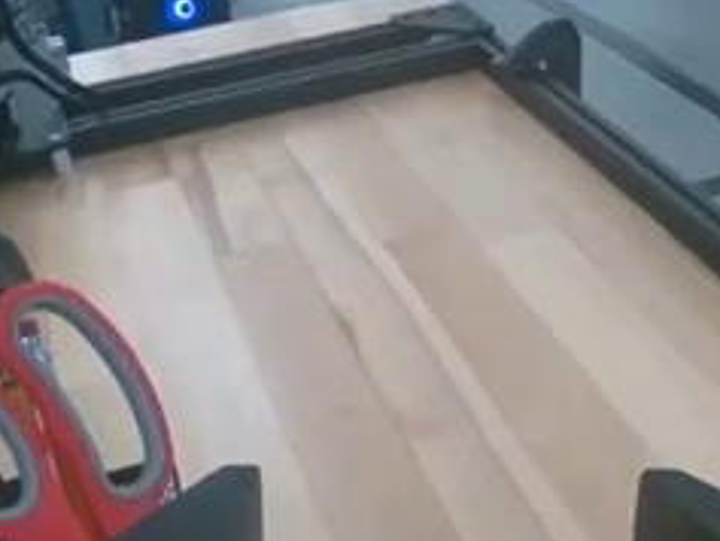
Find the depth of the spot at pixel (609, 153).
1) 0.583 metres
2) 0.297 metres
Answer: 1)
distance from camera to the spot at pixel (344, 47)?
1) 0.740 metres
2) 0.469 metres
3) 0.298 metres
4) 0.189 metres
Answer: 1)
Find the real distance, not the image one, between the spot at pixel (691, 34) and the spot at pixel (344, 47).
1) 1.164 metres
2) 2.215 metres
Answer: 2)
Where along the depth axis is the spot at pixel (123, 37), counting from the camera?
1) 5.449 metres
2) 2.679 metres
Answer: 2)
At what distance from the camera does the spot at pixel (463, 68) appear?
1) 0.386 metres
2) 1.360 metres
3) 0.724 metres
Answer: 3)
